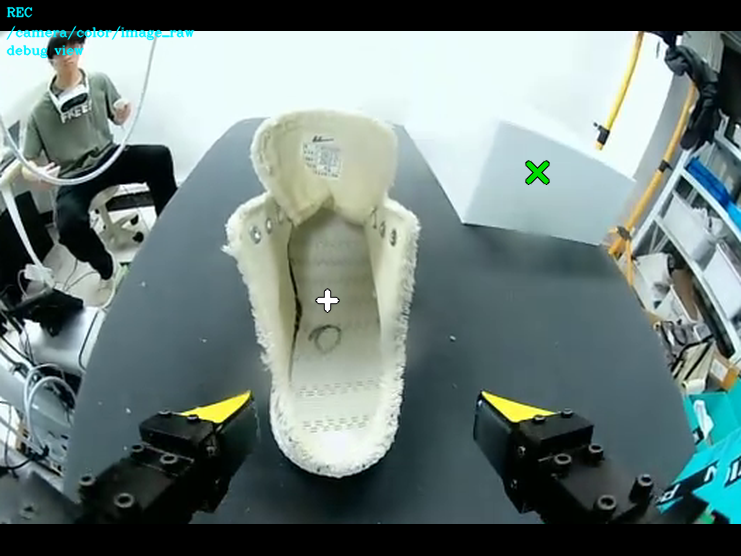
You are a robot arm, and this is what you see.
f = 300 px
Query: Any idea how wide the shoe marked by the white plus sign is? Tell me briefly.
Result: Around 0.085m, I'd say.
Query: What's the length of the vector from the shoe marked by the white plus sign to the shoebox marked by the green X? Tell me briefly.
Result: About 0.287m, straight-line.
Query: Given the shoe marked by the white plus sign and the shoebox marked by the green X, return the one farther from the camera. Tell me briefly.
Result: The shoebox is farther.
